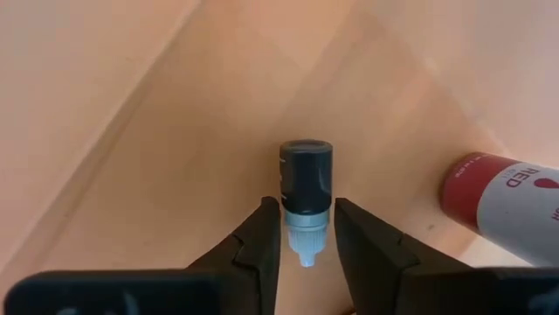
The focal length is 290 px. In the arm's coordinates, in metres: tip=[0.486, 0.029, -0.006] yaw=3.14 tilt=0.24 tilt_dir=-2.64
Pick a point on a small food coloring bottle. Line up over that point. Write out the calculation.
Small food coloring bottle: pixel (306, 203)
Spot straight below the gripper: (308, 208)
Gap right in the picture ≈ -0.005 m
Gap up in the picture ≈ 0.007 m
Picture right, in the arm's axes = (cos(yaw), sin(yaw)) = (cos(3.14), sin(3.14)) = (-1.000, 0.002)
Picture up, in the arm's axes = (-sin(yaw), cos(yaw)) = (-0.002, -1.000)
Move = gap right × picture right + gap up × picture up = -0.005 × (-1.000, 0.002) + 0.007 × (-0.002, -1.000) = (0.005, -0.007) m
Goal = tip + move = (0.486, 0.029) + (0.005, -0.007) = (0.491, 0.022) m
Length of the move = √(0.005² + (-0.007)²) = 0.009 m
Lined up to begin with (within 0.02 m)? 0.009 < 0.02, so yes
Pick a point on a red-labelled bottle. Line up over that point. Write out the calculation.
Red-labelled bottle: pixel (507, 200)
Spot straight below the gripper: (308, 208)
Gap right in the picture ≈ 0.069 m
Gap up in the picture ≈ 0.005 m
Picture right, in the arm's axes = (cos(yaw), sin(yaw)) = (cos(3.14), sin(3.14)) = (-1.000, 0.002)
Picture up, in the arm's axes = (-sin(yaw), cos(yaw)) = (-0.002, -1.000)
Move = gap right × picture right + gap up × picture up = 0.069 × (-1.000, 0.002) + 0.005 × (-0.002, -1.000) = (-0.069, -0.005) m
Goal = tip + move = (0.486, 0.029) + (-0.069, -0.005) = (0.417, 0.024) m
Length of the move = √((-0.069)² + (-0.005)²) = 0.069 m
Lined up to begin with (within 0.02 m)? 0.069 ≥ 0.02, so no
